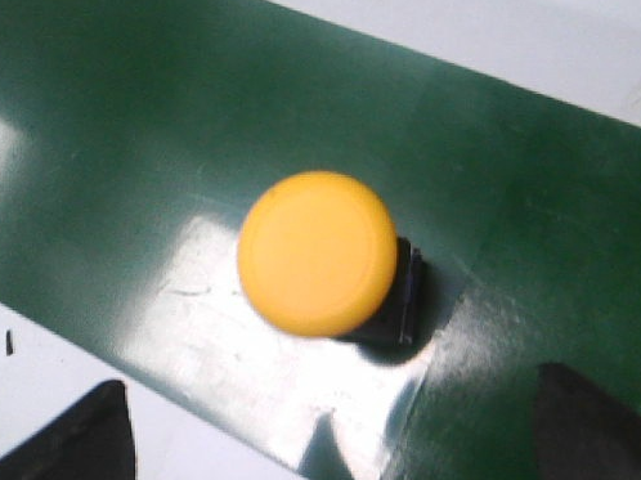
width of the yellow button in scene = 3.6 centimetres
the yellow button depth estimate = 14.0 centimetres
